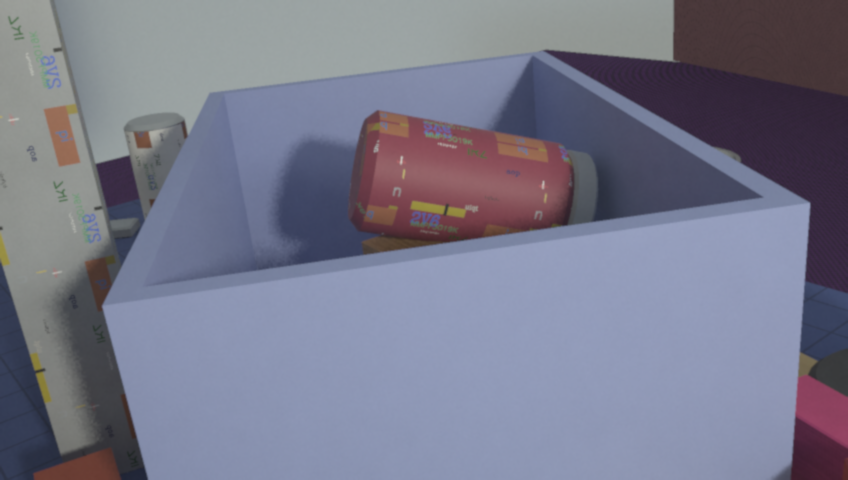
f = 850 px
Q1. How much distance lies between the jar at pixel (463, 181) and point (466, 374), point to point? Tell me briefly.
A1. As the crow flies, the jar at pixel (463, 181) to point (466, 374) is 18.0cm.

Q2. Estimate the distance that separates point (562, 135) and point (226, 332). Tell me briefly.
A2. The direct distance between point (562, 135) and point (226, 332) works out to 36.0cm.

Q3. what is distance between point (6, 178) and point (595, 319)
Tell me briefly.
A3. Point (595, 319) lies at a distance from point (6, 178) of about 29.3cm.

Q4. The jar at pixel (463, 181) — depth? Tell me briefly.
A4. The camera is separated from the jar at pixel (463, 181) by 48.4cm.

Q5. Find the depth of point (6, 178). Tell me briefly.
A5. From the viewpoint of this photo, point (6, 178) is 42.0cm away.

